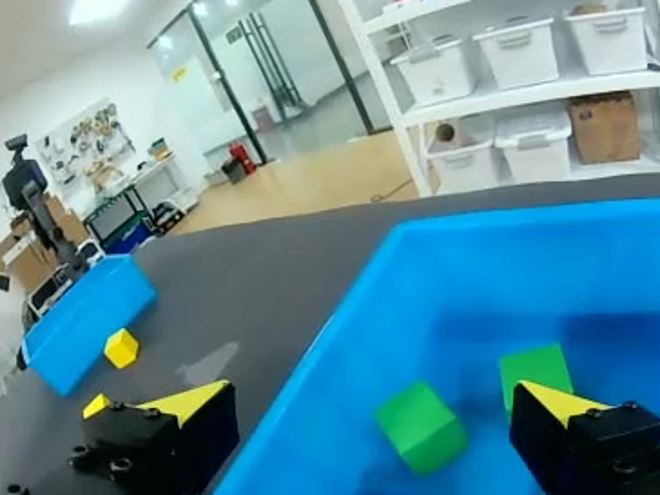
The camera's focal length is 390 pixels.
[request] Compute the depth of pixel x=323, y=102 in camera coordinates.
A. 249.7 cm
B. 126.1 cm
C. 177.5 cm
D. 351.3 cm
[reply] D
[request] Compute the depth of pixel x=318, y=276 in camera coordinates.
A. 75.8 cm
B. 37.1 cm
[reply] B
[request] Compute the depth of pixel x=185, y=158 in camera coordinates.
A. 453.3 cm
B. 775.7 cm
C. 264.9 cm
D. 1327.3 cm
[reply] A
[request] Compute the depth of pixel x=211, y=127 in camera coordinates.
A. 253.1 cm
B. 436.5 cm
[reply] B
